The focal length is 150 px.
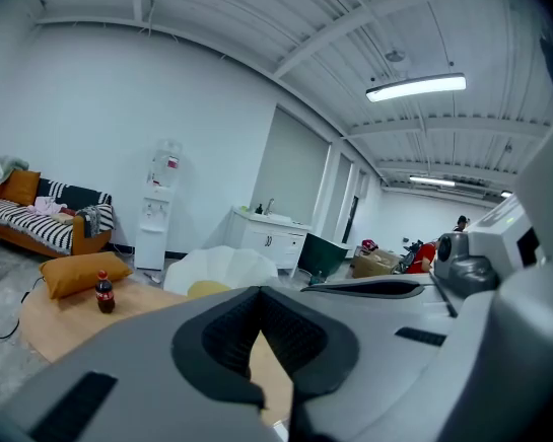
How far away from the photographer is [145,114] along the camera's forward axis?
1040mm

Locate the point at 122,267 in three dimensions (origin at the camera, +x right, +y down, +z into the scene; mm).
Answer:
(-630, 203, 441)

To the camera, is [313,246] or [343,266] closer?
[313,246]

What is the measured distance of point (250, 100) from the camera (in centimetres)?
167.5

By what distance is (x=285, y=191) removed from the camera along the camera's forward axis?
2422 mm

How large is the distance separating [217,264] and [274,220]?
767 millimetres

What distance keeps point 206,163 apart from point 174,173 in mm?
443

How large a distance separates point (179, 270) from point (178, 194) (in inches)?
35.10

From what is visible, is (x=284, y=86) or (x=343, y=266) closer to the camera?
(x=284, y=86)

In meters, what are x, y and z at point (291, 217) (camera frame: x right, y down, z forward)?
(0.260, -0.060, 2.622)

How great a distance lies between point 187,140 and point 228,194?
798 mm

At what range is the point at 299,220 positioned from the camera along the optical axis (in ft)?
9.101

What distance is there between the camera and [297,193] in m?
2.601

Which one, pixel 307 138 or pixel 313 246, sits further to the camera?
pixel 307 138

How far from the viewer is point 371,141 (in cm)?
290.5

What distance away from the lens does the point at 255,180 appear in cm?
199.2

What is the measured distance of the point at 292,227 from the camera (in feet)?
6.321

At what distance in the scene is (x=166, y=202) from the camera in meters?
1.175

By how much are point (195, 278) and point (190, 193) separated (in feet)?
3.191

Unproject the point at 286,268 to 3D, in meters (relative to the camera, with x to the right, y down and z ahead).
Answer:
(0.143, 0.642, 2.055)

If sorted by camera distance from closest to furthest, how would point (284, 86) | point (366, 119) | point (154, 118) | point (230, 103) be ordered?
point (154, 118) < point (230, 103) < point (284, 86) < point (366, 119)

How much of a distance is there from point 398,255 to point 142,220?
13.046 feet

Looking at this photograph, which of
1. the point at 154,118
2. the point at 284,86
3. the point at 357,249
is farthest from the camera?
the point at 357,249
